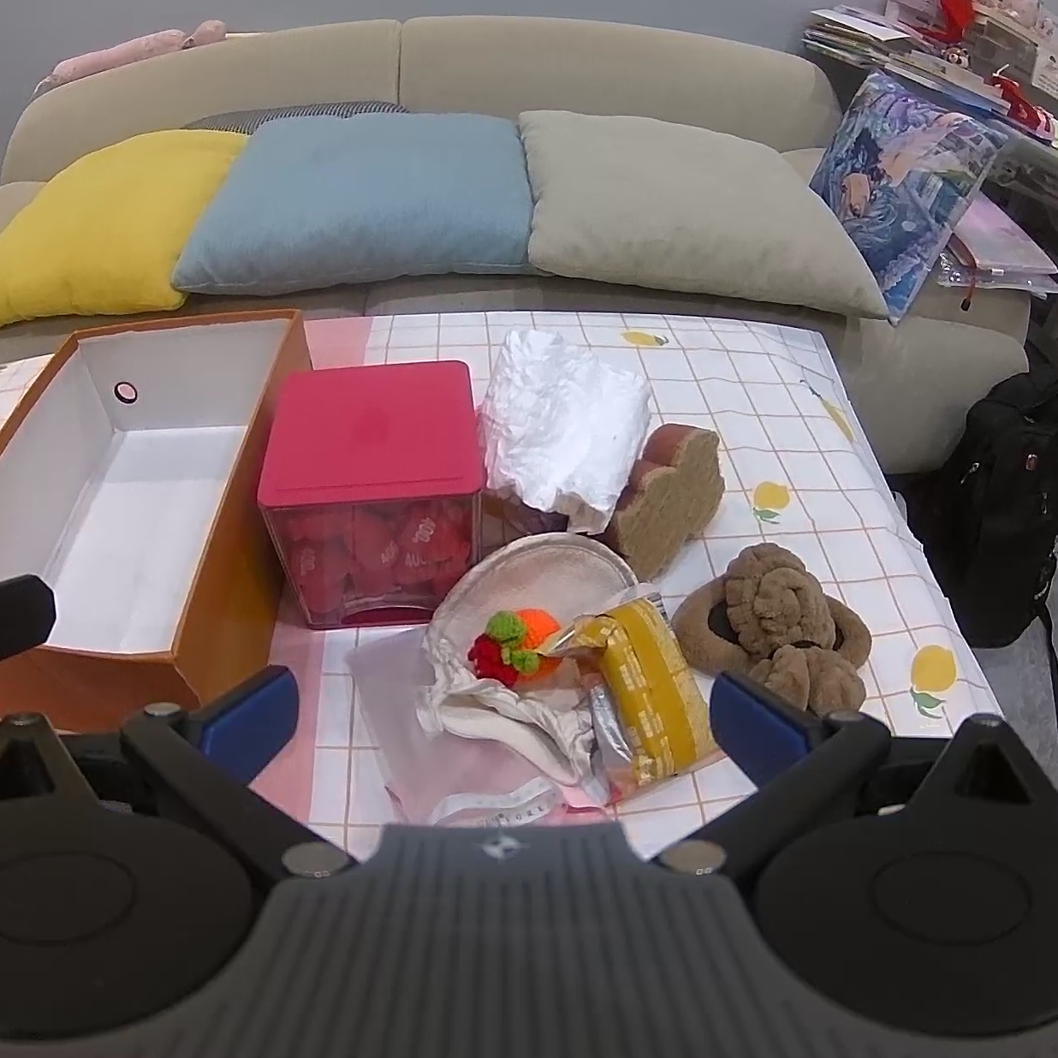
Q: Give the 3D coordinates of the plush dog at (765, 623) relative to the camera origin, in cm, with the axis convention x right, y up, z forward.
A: (15.4, -6.1, 36.4)
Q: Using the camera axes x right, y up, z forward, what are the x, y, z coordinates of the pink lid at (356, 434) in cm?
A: (-8.6, 5.0, 35.1)
